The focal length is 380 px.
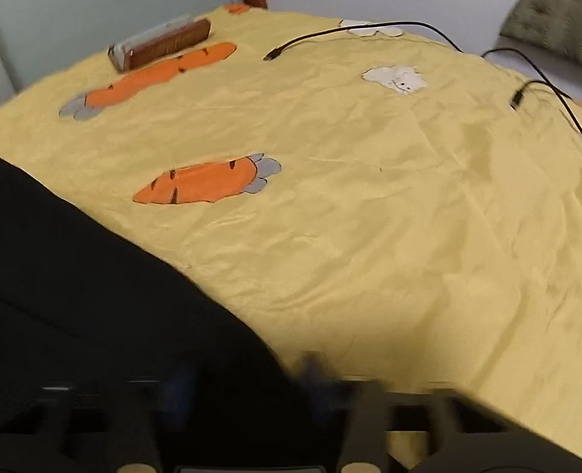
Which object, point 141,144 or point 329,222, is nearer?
point 329,222

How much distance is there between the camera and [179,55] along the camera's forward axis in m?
0.476

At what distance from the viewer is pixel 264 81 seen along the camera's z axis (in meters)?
0.372

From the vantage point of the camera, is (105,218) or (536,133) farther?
(536,133)

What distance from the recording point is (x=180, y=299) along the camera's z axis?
0.144 m

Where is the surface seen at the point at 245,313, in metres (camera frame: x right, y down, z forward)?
(-0.022, 0.037, 0.180)

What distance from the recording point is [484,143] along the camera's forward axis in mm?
268

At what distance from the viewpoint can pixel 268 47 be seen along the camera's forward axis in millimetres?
463

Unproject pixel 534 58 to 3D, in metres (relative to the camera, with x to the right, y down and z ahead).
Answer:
(0.523, -0.387, 0.628)

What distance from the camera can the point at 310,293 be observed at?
0.186m

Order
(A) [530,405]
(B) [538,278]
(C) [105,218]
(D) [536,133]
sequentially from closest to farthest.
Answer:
(A) [530,405]
(B) [538,278]
(C) [105,218]
(D) [536,133]

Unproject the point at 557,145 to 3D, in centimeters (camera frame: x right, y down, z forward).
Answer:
(23.4, -8.4, 26.8)

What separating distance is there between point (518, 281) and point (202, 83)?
1.174 feet

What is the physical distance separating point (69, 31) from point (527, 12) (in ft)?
3.365

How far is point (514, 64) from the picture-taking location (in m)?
0.680

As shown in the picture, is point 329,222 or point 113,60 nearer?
point 329,222

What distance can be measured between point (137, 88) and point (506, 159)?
0.391 metres

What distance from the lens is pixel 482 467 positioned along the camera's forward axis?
0.053 m

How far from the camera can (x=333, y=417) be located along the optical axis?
71 millimetres

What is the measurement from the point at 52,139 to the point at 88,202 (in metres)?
0.161

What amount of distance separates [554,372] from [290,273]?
144 millimetres

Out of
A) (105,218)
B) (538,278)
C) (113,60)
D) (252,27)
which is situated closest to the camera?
(538,278)

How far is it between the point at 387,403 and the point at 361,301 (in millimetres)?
104
